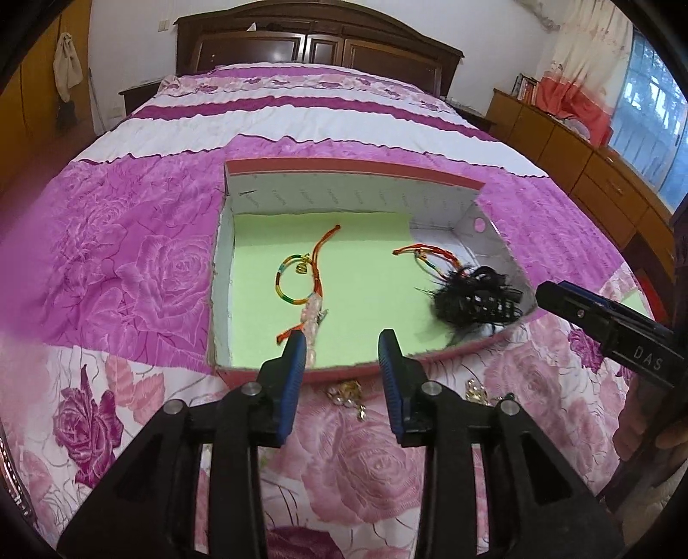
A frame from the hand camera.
What distance separates the point at (526, 297) from the camera in cm? Digits only.
=> 21.1
From where this photo was taken, how far away is the point at (388, 312) in cm? Digits only.
=> 22.3
Would the point at (247, 189) be farther from the viewpoint than the point at (266, 351)? True or false?
=> true
how far away is the point at (465, 287) from the camera in this shot
In cm, please. Digits only.
=> 20.3
Determine whether the point at (351, 266) is positioned at a distance of less than 50 cm from the camera. True or false?
=> true
The point at (313, 297) closer than 40 cm to the lens? True or false?
=> true
